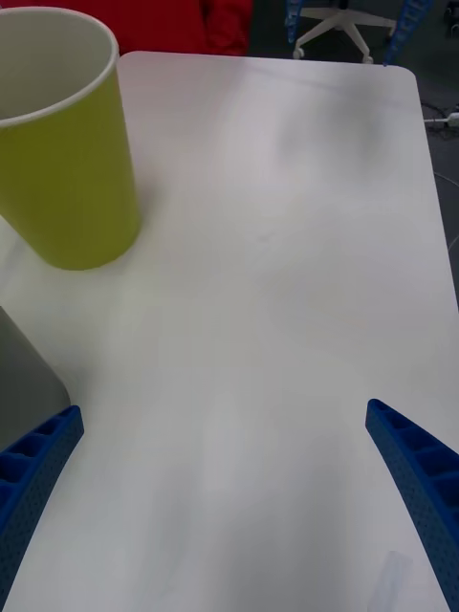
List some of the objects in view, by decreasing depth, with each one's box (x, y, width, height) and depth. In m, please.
- white office chair: [293, 0, 104, 64], 2.147 m
- yellow-green paper cup: [0, 8, 140, 262], 0.376 m
- gray object: [0, 308, 70, 143], 0.310 m

